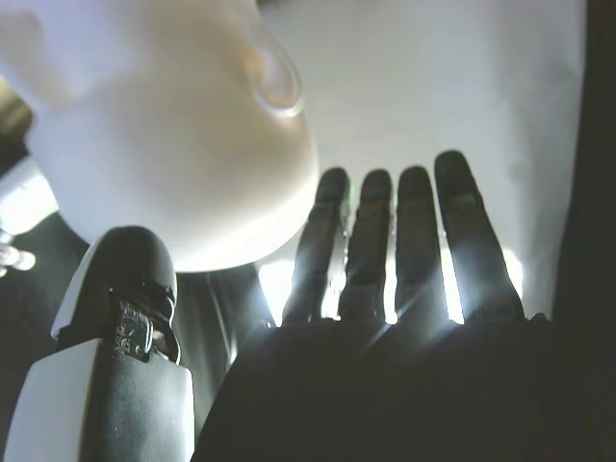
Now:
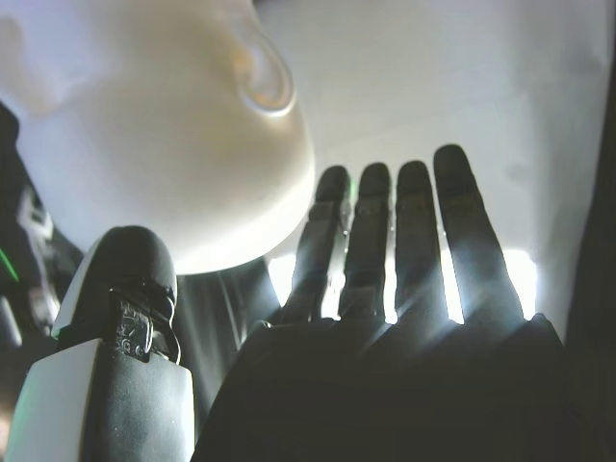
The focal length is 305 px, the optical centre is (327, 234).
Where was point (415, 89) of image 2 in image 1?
[404, 97]
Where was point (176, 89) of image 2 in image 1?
[193, 86]
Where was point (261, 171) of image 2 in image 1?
[271, 168]
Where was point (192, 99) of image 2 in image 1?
[208, 96]
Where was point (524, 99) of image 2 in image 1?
[506, 106]
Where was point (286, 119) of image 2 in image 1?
[295, 118]
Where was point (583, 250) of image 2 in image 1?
[564, 248]
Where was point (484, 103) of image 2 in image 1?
[470, 110]
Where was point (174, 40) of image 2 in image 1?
[191, 40]
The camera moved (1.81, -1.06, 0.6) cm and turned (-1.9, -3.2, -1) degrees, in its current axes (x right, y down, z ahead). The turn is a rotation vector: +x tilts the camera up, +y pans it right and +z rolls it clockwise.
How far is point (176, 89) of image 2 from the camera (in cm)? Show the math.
In image 1: (193, 86)
Lens distortion: small
Without the rotation = (193, 86) rotated by (1.9, 3.2, 1) degrees = (213, 75)
Disparity in x = 213 - 176 = 37 px
Pixels from centre = 213 - 327 = -114 px
Depth = (focal length × move right - pixels from centre × move ahead) / disparity = (305 × 1.81 - (-114) × 0.6) / 37 = (552.05 - (-68.4)) / 37 = 620.45 / 37 = 16.8 cm
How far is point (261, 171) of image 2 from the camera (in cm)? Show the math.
In image 1: (271, 168)
Lens distortion: small
Without the rotation = (271, 168) rotated by (1.9, 3.2, 1) degrees = (289, 157)
Disparity in x = 289 - 261 = 28 px
Pixels from centre = 289 - 327 = -38 px
Depth = (focal length × move right - pixels from centre × move ahead) / disparity = (305 × 1.81 - (-38) × 0.6) / 28 = (552.05 - (-22.8)) / 28 = 574.85 / 28 = 20.5 cm
